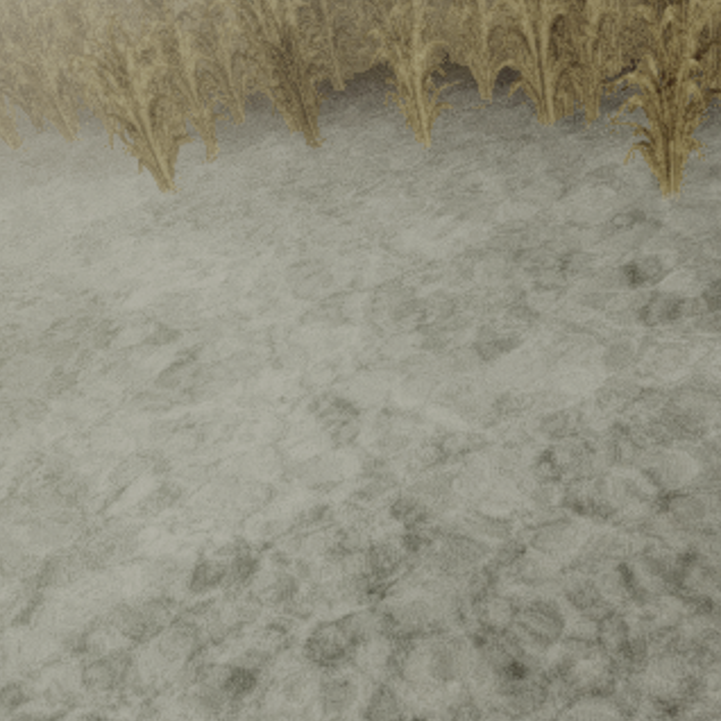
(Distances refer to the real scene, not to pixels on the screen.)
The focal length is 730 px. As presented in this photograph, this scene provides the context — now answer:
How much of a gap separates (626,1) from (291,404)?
5595 millimetres

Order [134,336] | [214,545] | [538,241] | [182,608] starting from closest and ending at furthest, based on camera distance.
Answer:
[182,608], [214,545], [538,241], [134,336]

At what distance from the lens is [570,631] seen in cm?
325

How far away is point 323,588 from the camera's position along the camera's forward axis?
3.69 meters

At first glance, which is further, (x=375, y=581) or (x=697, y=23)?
(x=697, y=23)

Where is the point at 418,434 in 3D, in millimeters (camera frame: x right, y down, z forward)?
(324, 393, 4277)

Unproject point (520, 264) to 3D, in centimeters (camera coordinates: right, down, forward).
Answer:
(115, -73, 524)

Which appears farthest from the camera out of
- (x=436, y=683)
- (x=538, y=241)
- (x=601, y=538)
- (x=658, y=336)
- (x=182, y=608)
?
(x=538, y=241)

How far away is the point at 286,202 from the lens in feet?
22.7

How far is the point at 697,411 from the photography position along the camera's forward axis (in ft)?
12.8

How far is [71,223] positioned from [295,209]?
2857 mm

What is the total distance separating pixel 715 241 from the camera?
4880 mm

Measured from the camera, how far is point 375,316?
5220 millimetres

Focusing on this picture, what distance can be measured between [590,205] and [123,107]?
4.65 meters

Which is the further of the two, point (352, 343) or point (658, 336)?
point (352, 343)

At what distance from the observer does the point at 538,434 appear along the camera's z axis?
406cm

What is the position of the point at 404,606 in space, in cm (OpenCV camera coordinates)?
(19, 110, 352)

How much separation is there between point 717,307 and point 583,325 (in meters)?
0.77

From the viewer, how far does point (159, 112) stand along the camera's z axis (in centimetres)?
850

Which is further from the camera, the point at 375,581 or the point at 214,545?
the point at 214,545

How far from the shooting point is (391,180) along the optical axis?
22.1 ft

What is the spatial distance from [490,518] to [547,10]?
4.47 m

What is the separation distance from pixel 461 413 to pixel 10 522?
284cm
